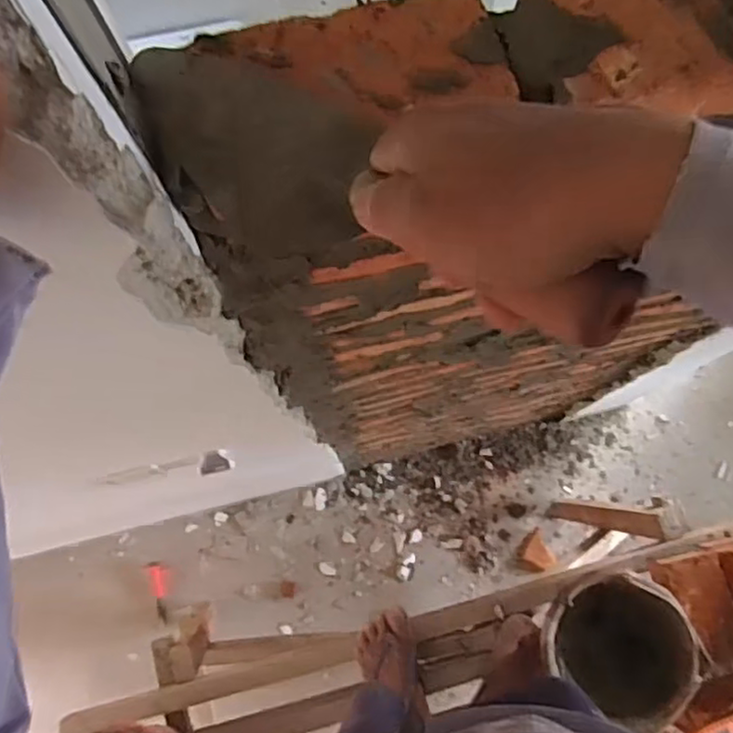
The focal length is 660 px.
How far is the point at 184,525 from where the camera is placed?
2.051 meters

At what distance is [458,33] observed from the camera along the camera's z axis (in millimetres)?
382

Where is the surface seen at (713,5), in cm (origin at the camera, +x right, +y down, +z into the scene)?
(21.0, -21.9, 38.3)

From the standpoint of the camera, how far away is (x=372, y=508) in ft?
6.917

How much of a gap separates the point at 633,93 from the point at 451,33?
0.368ft

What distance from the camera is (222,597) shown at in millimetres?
2071

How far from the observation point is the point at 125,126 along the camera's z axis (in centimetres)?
31.7

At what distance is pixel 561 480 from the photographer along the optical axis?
82.70 inches

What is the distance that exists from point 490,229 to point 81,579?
6.749 ft

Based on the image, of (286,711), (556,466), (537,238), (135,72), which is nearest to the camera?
(537,238)

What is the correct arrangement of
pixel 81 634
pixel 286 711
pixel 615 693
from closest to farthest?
pixel 615 693
pixel 286 711
pixel 81 634

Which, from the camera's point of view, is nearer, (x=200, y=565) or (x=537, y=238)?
(x=537, y=238)

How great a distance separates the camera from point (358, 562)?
6.799 ft

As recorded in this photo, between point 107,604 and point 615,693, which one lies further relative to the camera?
point 107,604

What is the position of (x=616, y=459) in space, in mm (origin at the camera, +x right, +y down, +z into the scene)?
(790, 289, 2093)

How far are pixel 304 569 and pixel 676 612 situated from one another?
47.49 inches

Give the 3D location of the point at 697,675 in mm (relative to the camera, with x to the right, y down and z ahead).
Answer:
(538, 499, 1095)

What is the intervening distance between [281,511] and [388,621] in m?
0.910

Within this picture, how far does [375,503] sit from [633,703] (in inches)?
42.10

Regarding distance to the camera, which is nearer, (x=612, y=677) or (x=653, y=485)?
(x=612, y=677)

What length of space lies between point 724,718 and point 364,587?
1.126 m

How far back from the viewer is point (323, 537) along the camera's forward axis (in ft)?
6.837

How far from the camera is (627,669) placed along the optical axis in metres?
1.140
